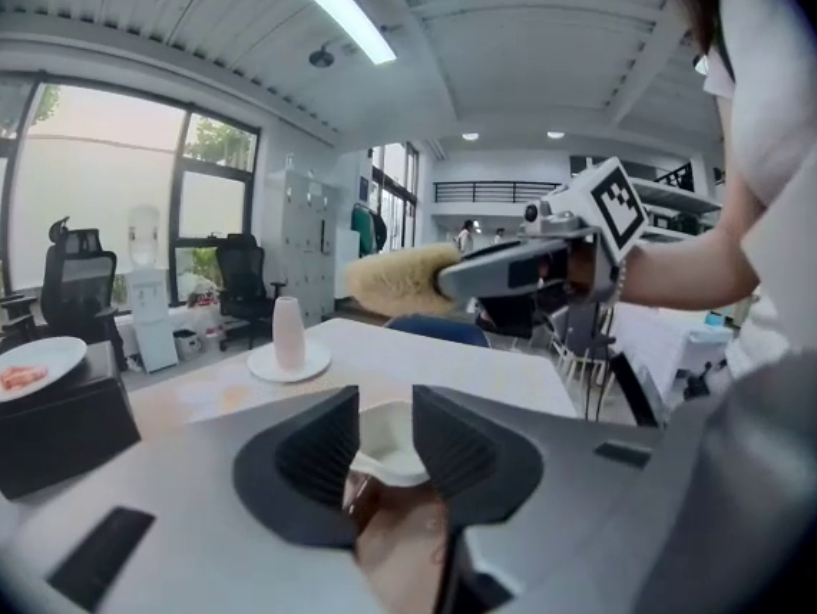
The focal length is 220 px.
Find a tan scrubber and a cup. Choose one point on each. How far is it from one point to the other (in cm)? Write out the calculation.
Tan scrubber: pixel (392, 284), depth ≈ 16.9 cm
Cup: pixel (285, 317), depth ≈ 36.1 cm
Gap in the image plane ≈ 19.2 cm
Depth gap = 36.1 − 16.9 = 19.2 cm
Distance = √(gap in the image plane² + depth gap²) = √(19.2² + 19.2²) = 27.2 cm
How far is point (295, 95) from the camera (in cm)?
199.7
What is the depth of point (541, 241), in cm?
15.0
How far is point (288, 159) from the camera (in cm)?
209.2
